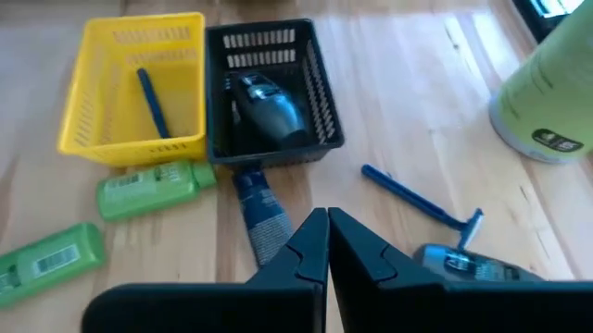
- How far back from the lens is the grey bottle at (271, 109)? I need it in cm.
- 27.2 centimeters
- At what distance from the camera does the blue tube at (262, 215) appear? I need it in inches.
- 9.9 inches
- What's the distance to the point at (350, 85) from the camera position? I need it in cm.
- 34.4 centimeters
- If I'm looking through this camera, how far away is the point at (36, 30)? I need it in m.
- 0.362 meters
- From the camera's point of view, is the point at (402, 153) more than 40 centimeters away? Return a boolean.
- False
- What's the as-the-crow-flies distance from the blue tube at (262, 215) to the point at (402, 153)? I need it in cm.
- 15.8 centimeters
